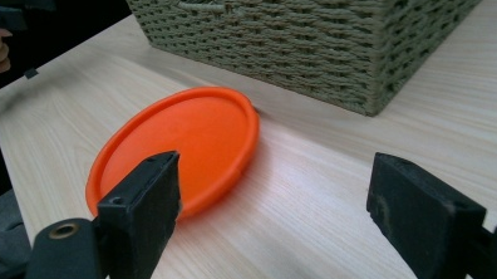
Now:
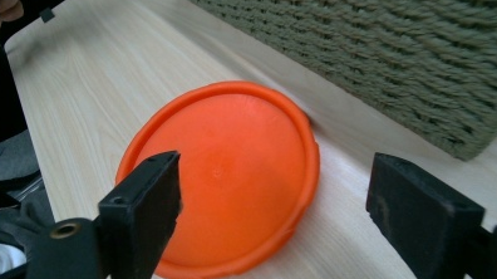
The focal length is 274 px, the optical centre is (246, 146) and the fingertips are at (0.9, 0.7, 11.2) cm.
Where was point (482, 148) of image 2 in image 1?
[382, 102]
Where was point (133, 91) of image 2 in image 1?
[108, 114]
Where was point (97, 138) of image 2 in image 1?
[72, 153]
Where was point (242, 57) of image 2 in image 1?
[202, 78]
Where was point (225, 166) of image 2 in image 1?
[187, 153]
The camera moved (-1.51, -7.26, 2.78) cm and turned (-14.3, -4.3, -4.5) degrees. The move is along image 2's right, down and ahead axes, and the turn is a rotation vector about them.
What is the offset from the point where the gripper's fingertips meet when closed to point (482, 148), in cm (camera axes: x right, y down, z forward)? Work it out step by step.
In image 1: (382, 102)
Lens distortion: small
With the camera's turn undone = (382, 102) rotated by (14.3, 4.3, 4.5) degrees = (426, 37)
Parallax in y = 37 - 148 = -111 px
Pixels from centre = 37 - 146 = -109 px
Depth = (focal length * move down - pixels from centre * move ahead) / parallax = (274 * (-7.26) - (-109) * 2.78) / (-111) = (-1989.24 - (-303.02)) / (-111) = -1686.22 / (-111) = 15.2 cm
Right of the camera = (x - centre x) * depth / focal length = (482 - 246) * 15.2 / 274 = 13.1 cm
Down from the camera = (y - centre y) * depth / focal length = (148 - 146) * 15.2 / 274 = 0.1 cm
Offset = (right, down, depth) - fingertips = (13.1, 0.1, 15.2) - (0.9, 0.7, 11.2) = (12.2, -0.6, 4.0) cm
Would the fingertips close on that exact spot? no
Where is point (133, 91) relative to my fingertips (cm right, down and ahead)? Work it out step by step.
In image 1: (108, 114)
Lens distortion: small
With the camera's turn undone = (108, 114) rotated by (14.3, 4.3, 4.5) degrees = (130, 33)
Parallax in y = 33 - 91 = -58 px
Pixels from centre = 33 - 146 = -113 px
Depth = (focal length * move down - pixels from centre * move ahead) / parallax = (274 * (-7.26) - (-113) * 2.78) / (-58) = (-1989.24 - (-314.14)) / (-58) = -1675.1 / (-58) = 28.9 cm
Right of the camera ~ -12.1 cm
Down from the camera ~ -5.9 cm
Offset = (right, down, depth) - fingertips = (-12.1, -5.9, 28.9) - (0.9, 0.7, 11.2) = (-13.0, -6.6, 17.7) cm
Would the fingertips close on that exact spot? no
